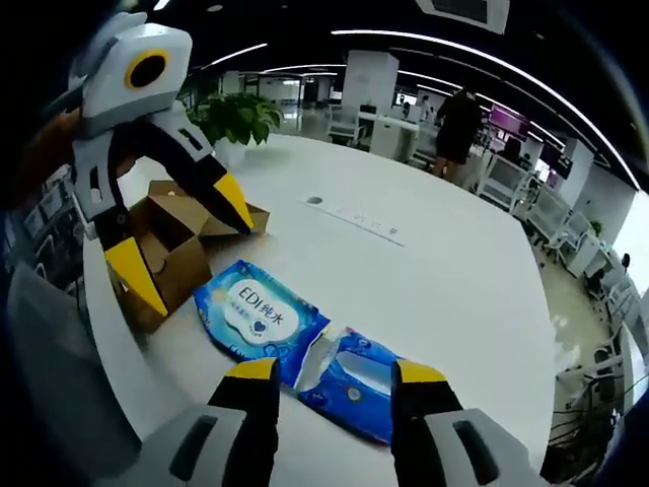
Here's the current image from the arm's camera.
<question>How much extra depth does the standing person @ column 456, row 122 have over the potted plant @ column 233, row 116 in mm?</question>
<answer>1265 mm.</answer>
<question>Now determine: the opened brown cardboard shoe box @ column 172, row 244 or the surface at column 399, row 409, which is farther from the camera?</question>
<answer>The opened brown cardboard shoe box @ column 172, row 244.</answer>
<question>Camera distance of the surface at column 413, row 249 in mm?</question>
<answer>437 mm.</answer>
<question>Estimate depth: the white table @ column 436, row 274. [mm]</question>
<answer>388 mm.</answer>
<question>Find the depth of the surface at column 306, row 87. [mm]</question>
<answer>4409 mm.</answer>
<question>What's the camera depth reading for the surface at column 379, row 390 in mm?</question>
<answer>176 mm.</answer>
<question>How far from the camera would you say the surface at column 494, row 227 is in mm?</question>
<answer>586 mm.</answer>
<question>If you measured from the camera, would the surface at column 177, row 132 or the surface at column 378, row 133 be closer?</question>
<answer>The surface at column 177, row 132.</answer>
